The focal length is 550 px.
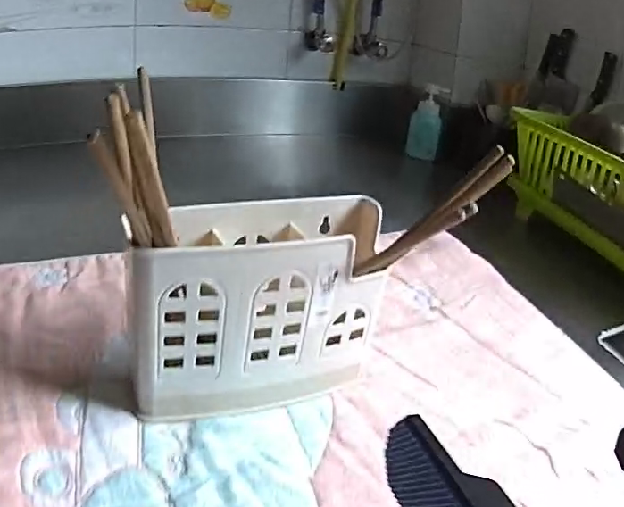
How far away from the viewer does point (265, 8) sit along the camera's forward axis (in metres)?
1.07

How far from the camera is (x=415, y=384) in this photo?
47.0 centimetres

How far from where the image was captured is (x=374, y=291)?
0.42m

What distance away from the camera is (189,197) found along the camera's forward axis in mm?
803

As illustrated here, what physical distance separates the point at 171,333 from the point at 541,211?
75.0cm

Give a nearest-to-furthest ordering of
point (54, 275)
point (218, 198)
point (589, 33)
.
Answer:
1. point (54, 275)
2. point (218, 198)
3. point (589, 33)

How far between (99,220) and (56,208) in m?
0.08

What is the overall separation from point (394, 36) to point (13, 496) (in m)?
1.20

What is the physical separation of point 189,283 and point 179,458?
0.13 meters

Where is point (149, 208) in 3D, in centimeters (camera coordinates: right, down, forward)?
(-9.0, -2.6, 29.7)

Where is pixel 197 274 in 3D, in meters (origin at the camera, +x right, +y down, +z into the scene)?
(-0.071, 0.013, 0.336)

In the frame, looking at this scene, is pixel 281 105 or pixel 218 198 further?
pixel 281 105

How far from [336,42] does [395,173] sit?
0.34 m

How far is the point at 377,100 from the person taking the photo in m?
1.26

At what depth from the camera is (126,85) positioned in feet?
3.31

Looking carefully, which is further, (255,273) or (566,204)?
(566,204)

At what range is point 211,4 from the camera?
102.6 centimetres

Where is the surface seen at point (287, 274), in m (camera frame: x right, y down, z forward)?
(-0.016, 0.014, 0.363)

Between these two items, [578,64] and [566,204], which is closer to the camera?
[566,204]

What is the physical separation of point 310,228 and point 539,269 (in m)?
0.48

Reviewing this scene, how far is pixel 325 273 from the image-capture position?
14.93 inches

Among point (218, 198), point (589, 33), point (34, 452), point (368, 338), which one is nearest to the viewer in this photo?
point (34, 452)

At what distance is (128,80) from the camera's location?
1010 millimetres
